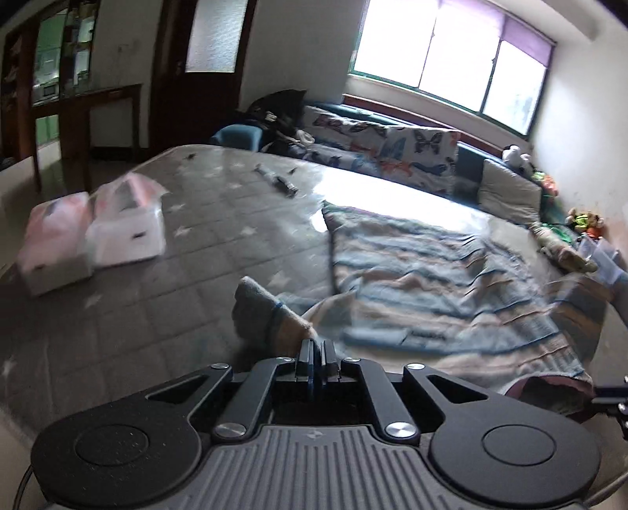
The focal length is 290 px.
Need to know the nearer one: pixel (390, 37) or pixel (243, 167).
Pixel (243, 167).

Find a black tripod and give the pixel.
The camera can't see the black tripod from here.

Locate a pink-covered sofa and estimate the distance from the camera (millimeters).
The camera can't see the pink-covered sofa from here.

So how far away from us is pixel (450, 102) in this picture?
2319 millimetres.

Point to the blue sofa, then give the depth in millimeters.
(469, 156), 1859 millimetres

